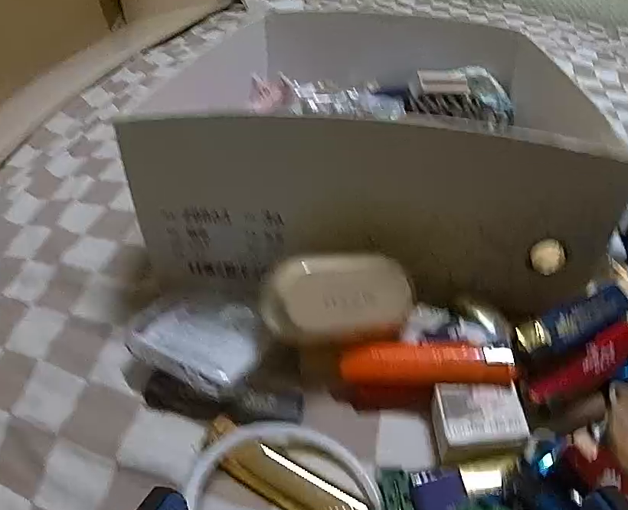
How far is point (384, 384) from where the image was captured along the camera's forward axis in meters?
0.212

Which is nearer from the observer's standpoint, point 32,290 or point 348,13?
point 32,290

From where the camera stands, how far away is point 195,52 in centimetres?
70.3

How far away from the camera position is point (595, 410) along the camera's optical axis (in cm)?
18.5

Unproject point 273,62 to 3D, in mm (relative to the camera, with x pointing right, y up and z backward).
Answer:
(-48, 211, -483)

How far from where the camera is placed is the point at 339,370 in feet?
0.718

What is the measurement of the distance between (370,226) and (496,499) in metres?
0.141

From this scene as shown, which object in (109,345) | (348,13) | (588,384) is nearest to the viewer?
(588,384)

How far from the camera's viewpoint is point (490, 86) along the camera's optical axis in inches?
17.31

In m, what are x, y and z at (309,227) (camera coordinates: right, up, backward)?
(-0.002, 0.014, -0.241)

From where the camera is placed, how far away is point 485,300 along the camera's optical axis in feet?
0.816

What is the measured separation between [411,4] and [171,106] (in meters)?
0.854

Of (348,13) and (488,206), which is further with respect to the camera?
(348,13)

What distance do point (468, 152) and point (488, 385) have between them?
0.107 meters

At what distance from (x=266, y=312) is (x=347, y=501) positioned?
93 millimetres

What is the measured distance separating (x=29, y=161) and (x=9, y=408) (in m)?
0.347

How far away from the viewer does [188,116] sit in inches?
8.29

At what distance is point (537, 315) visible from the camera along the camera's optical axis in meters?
0.250

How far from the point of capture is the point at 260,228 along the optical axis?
0.810 feet

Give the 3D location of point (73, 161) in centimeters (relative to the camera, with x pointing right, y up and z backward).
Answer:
(-24.9, 10.8, -44.0)

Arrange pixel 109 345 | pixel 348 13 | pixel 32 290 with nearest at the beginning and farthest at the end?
pixel 109 345 → pixel 32 290 → pixel 348 13

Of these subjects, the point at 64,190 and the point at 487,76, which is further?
the point at 487,76
